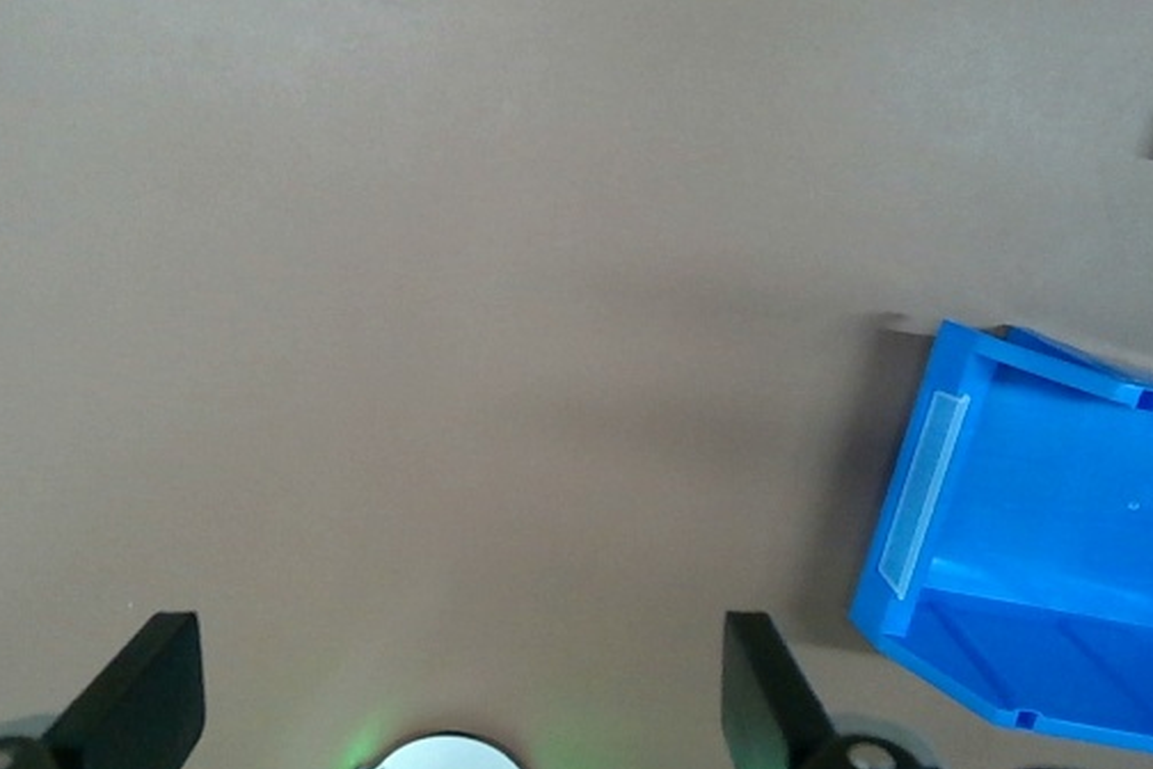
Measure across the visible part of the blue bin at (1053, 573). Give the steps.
Actual size ≈ 25.1 cm
Opposite edges: (1034, 731), (1138, 373)
Size in the image = √((1138 - 1034)² + (731 - 373)²) = 373 px
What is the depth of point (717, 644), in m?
0.74
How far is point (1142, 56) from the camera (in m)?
0.62
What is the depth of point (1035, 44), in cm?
61.8
